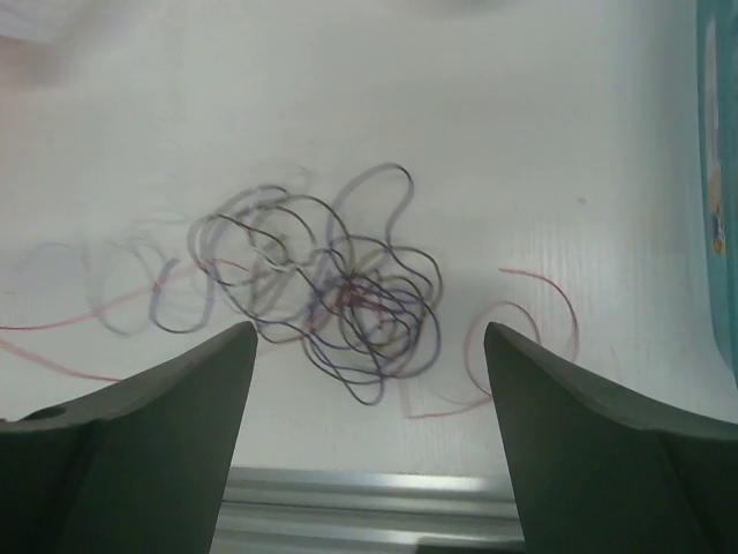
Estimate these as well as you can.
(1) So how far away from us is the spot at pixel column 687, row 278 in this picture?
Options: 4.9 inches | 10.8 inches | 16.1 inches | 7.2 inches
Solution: 10.8 inches
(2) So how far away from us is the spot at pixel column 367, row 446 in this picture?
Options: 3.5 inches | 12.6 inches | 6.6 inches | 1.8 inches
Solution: 12.6 inches
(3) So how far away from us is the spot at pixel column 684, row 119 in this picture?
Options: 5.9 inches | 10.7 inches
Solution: 10.7 inches
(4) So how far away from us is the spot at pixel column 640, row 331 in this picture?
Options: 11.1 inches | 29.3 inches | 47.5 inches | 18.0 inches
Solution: 11.1 inches
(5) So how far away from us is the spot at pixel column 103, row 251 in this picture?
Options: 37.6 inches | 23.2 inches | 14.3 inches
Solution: 14.3 inches
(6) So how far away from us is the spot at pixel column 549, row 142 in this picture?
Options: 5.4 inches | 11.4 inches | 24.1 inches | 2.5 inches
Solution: 11.4 inches
